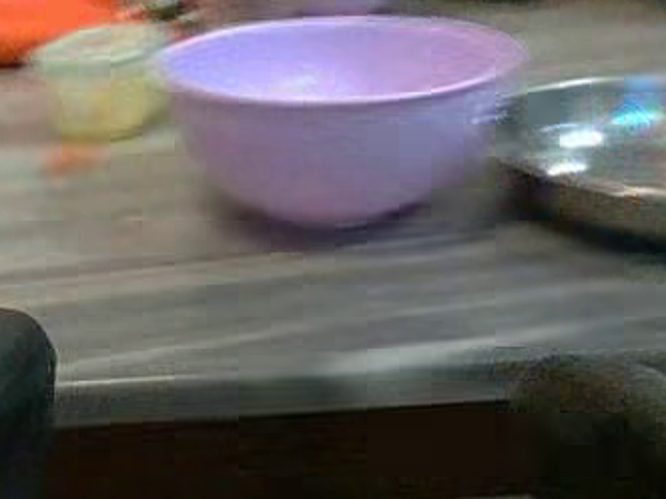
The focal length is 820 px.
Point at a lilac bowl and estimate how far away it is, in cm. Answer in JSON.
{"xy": [410, 111], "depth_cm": 27.1}
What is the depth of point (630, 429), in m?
0.081
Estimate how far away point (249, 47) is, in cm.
36.7
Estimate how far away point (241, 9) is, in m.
0.523
